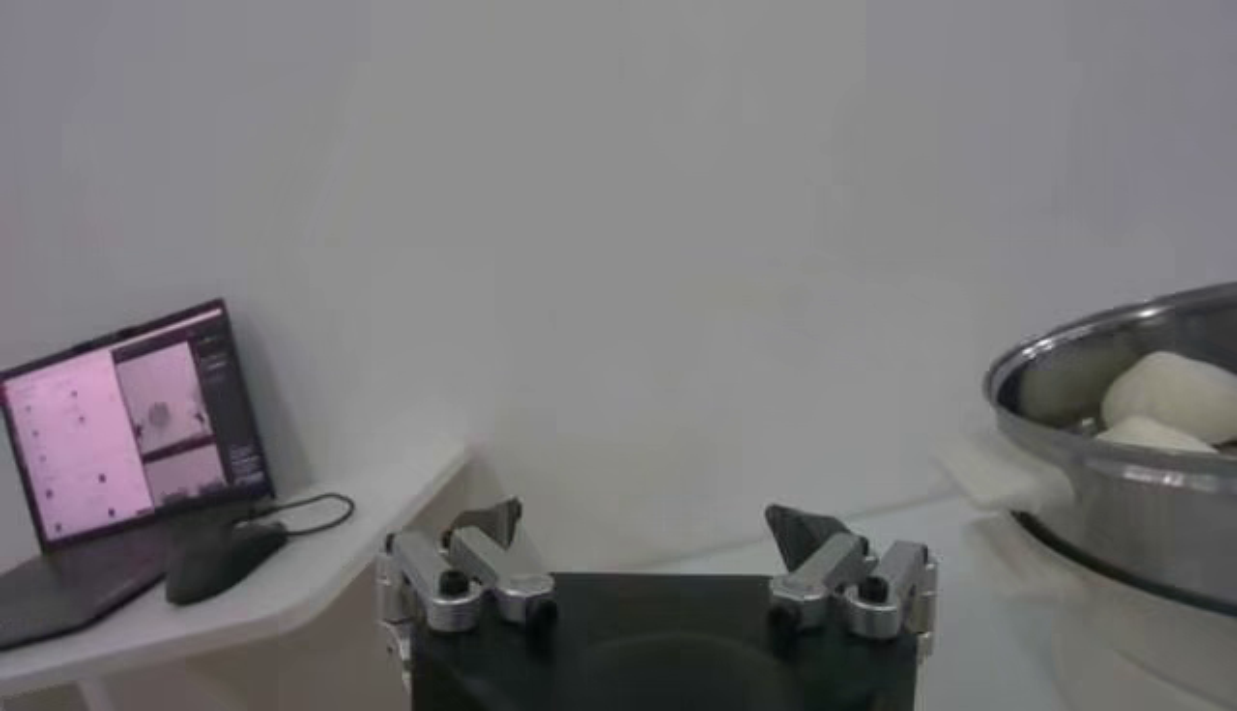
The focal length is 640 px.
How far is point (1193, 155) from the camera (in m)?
0.61
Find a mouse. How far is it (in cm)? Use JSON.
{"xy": [221, 557], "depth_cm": 53.2}
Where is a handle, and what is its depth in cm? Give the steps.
Location: (1007, 480)
Edge pixels: (951, 448), (1050, 507)
Apparent size = √((1050 - 951)² + (507 - 448)²) = 115 px
True size ≈ 6.5 cm
Distance = focal length · true size / apparent size = 640 · 6.5 / 115 = 36.2 cm
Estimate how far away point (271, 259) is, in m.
0.76
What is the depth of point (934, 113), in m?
0.64
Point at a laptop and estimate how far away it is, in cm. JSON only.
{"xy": [130, 426], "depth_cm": 79.0}
